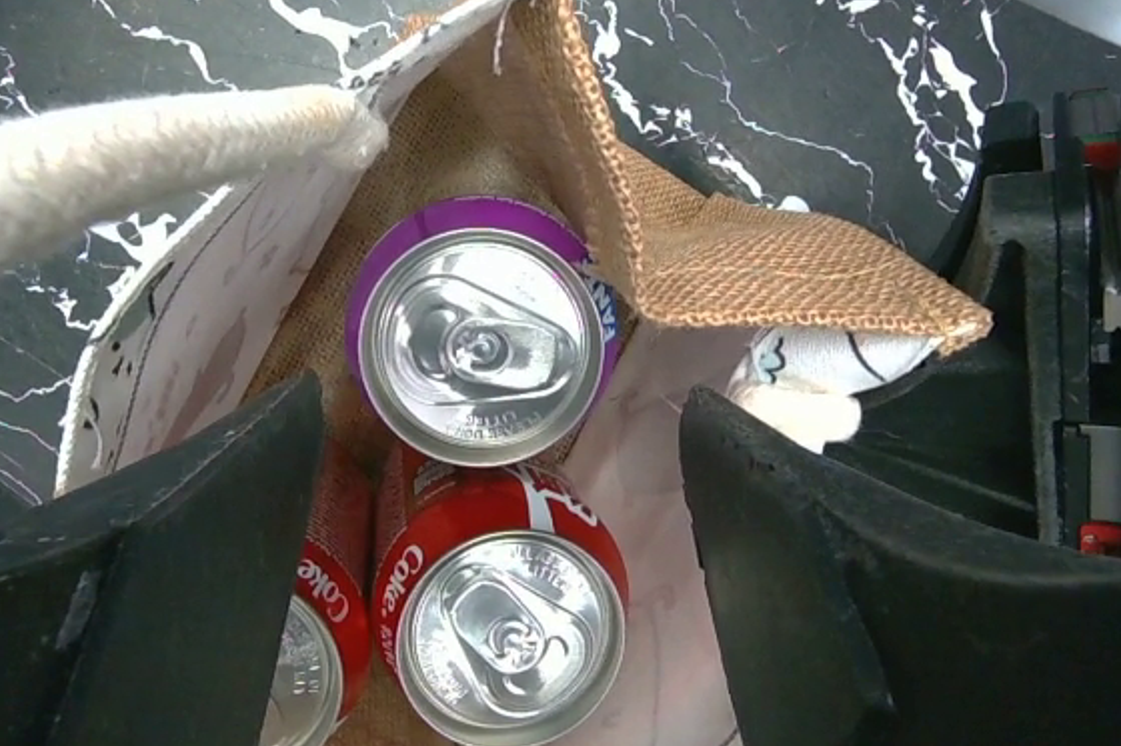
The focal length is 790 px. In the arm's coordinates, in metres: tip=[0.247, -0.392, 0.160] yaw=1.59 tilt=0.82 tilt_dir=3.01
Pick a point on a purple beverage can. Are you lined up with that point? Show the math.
Purple beverage can: at (483, 329)
Spot straight below the gripper: (479, 376)
Error right in the picture ≈ 0.001 m
Error up in the picture ≈ 0.010 m
Picture right, in the arm's axes = (cos(yaw), sin(yaw)) = (cos(1.59), sin(1.59)) = (-0.019, 1.000)
Picture up, in the arm's axes = (-sin(yaw), cos(yaw)) = (-1.000, -0.019)
Move = error right × picture right + error up × picture up = 0.001 × (-0.019, 1.000) + 0.010 × (-1.000, -0.019) = (-0.010, 0.001) m
Goal = tip + move = (0.247, -0.392) + (-0.010, 0.001) = (0.237, -0.391) m
Length of the move = √((-0.010)² + 0.001²) = 0.010 m
Lined up (within 0.02 m)? 0.010 < 0.02, so yes
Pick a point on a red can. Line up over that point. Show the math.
Red can: at (501, 583)
Spot straight below the gripper: (479, 376)
Error right in the picture ≈ 0.006 m
Error up in the picture ≈ -0.048 m
Picture right, in the arm's axes = (cos(yaw), sin(yaw)) = (cos(1.59), sin(1.59)) = (-0.019, 1.000)
Picture up, in the arm's axes = (-sin(yaw), cos(yaw)) = (-1.000, -0.019)
Move = error right × picture right + error up × picture up = 0.006 × (-0.019, 1.000) + (-0.048) × (-1.000, -0.019) = (0.048, 0.007) m
Goal = tip + move = (0.247, -0.392) + (0.048, 0.007) = (0.295, -0.385) m
Length of the move = √(0.048² + 0.007²) = 0.049 m
Lined up already (within 0.02 m)? 0.049 ≥ 0.02, so no
